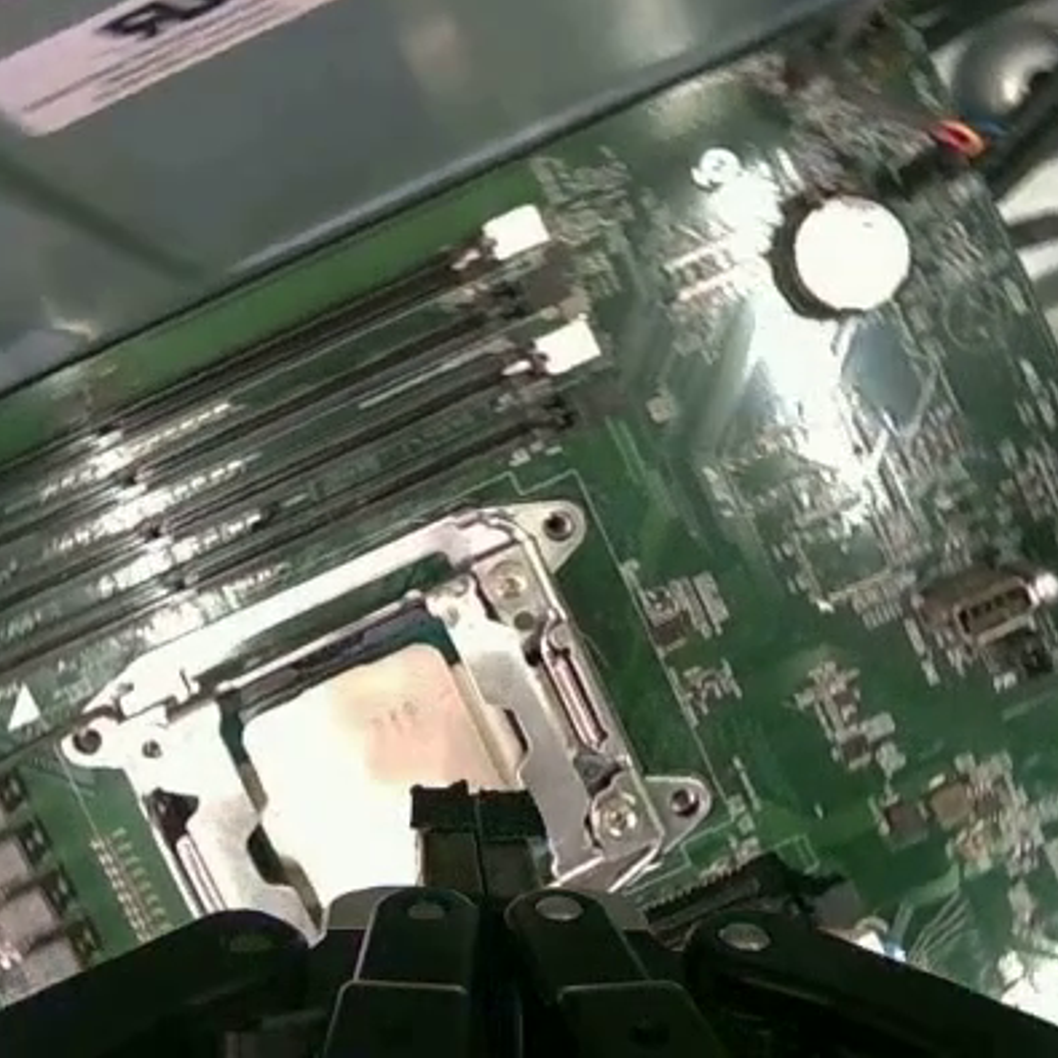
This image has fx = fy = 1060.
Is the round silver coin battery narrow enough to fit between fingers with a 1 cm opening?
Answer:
no
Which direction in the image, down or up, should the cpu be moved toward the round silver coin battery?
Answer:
up
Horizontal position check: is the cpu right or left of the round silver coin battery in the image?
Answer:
left
